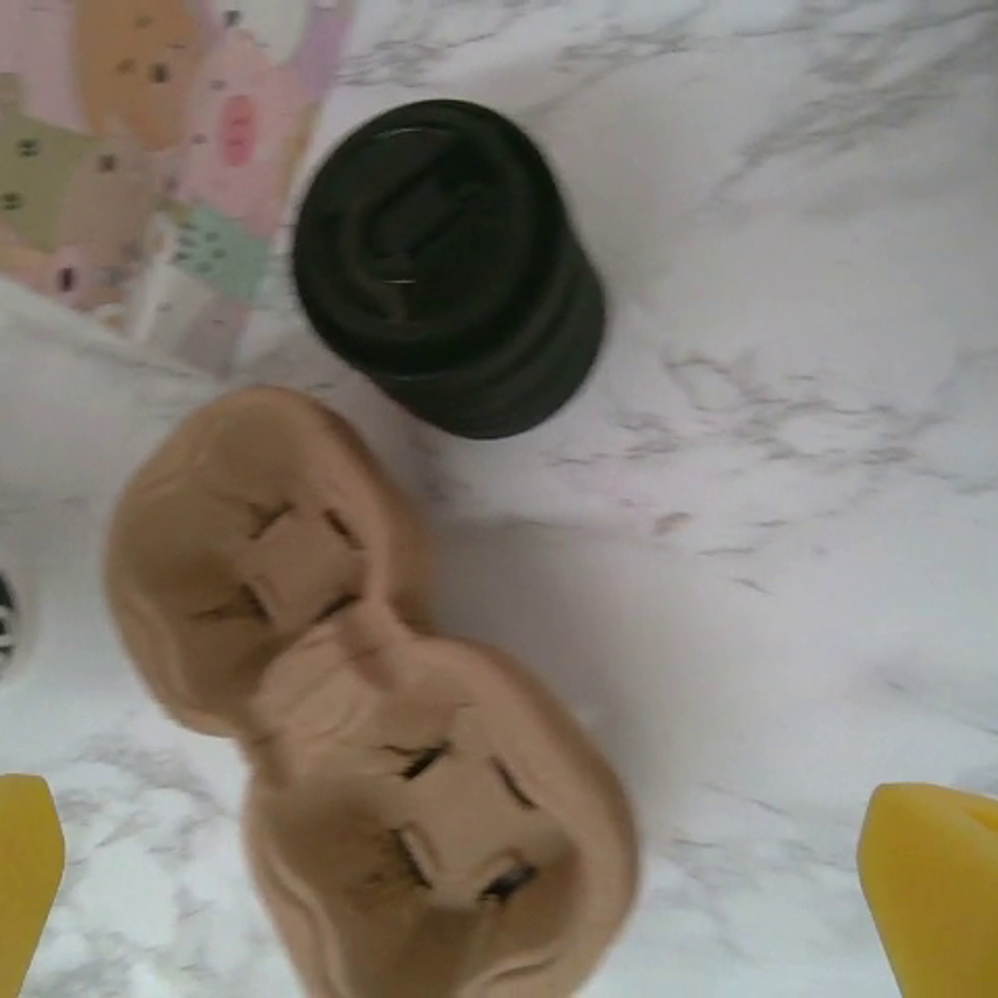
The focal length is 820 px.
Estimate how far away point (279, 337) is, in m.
0.362
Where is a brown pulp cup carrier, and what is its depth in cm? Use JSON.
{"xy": [352, 689], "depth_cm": 24.5}
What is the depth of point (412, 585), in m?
0.258
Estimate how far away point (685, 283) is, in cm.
29.5
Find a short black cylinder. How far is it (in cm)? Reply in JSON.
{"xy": [443, 260], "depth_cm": 23.7}
